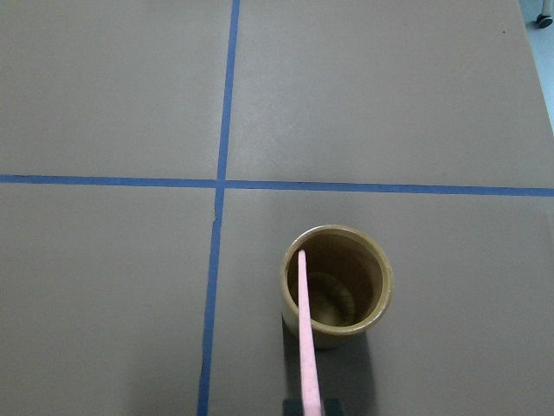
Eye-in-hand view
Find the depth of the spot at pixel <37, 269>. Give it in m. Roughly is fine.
0.42
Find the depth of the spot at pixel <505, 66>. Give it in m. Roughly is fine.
0.52
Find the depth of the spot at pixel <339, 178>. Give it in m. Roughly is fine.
0.46
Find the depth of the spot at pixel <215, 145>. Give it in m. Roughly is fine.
0.48
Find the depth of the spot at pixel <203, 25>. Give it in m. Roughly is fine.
0.54
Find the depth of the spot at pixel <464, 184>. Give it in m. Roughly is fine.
0.46
